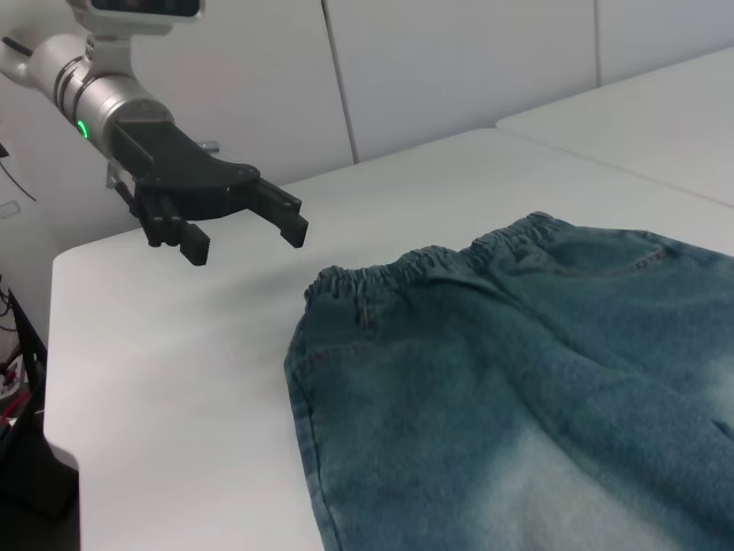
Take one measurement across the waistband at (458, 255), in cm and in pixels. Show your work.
True size ≈ 23.8 cm
Edge pixels: (305, 296), (571, 225)
Size in pixels = √((571 - 305)² + (296 - 225)²) = 275 px
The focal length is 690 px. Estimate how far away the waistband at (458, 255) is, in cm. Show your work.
Depth = focal length · true size / size in pixels = 690 · 23.8 / 275 = 59.7 cm
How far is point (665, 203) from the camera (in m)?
0.642
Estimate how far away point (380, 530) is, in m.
0.362
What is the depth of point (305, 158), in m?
0.901
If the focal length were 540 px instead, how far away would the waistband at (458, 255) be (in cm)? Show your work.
Depth = focal length · true size / size in pixels = 540 · 23.8 / 275 = 46.7 cm
